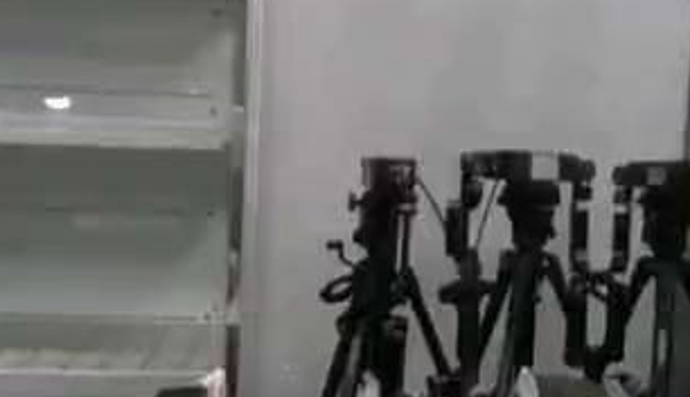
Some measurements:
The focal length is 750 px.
Question: distance from camera to the spot at (152,215)?
(A) 95 centimeters (B) 144 centimeters (C) 41 centimeters (D) 63 centimeters
Answer: B

Question: If you measured from the camera, how much farther would the spot at (86,10) be than the spot at (3,129)?
(A) 38 centimeters (B) 8 centimeters (C) 18 centimeters (D) 83 centimeters
Answer: A

Question: What's the depth to the spot at (648,226)?
(A) 136 centimeters (B) 219 centimeters (C) 84 centimeters (D) 52 centimeters
Answer: A

Question: Is the spot at (330,100) more than 400 centimeters from where the picture was taken?
(A) No (B) Yes
Answer: A

Question: I need the actual distance from the spot at (86,10) to the spot at (3,129), not the on-screen one.
(A) 102 centimeters (B) 47 centimeters
Answer: B

